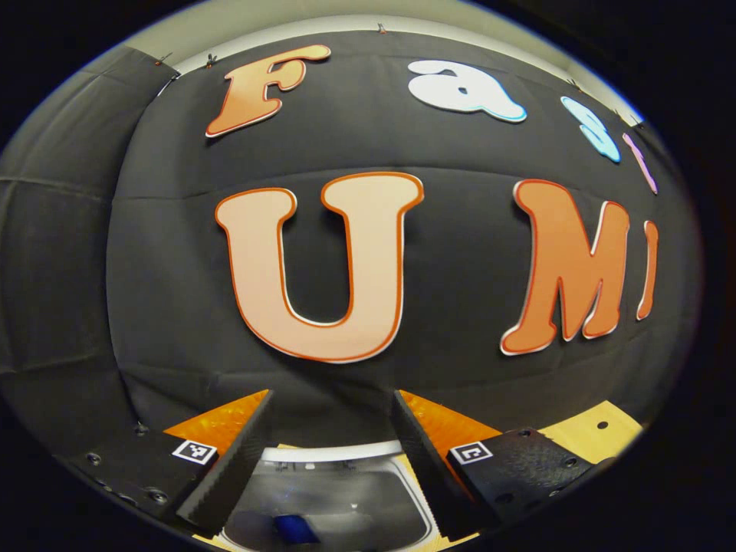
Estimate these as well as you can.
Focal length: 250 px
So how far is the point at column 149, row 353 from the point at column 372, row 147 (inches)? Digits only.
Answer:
24.9
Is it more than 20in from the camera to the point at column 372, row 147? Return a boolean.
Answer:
false
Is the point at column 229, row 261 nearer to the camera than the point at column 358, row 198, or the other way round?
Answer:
point at column 358, row 198
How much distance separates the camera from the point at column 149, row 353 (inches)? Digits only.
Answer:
13.4
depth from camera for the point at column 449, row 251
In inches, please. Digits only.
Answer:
13.4
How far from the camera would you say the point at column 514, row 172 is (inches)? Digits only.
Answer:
12.8
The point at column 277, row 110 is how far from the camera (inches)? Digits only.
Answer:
14.3
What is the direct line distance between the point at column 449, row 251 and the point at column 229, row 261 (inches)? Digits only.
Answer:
14.5
